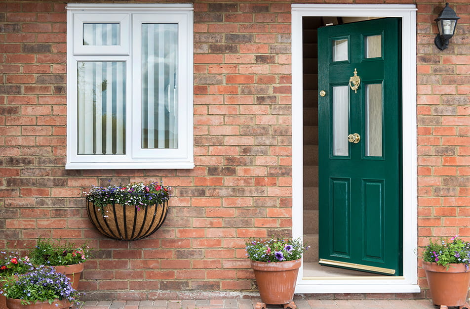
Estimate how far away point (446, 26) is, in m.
4.105
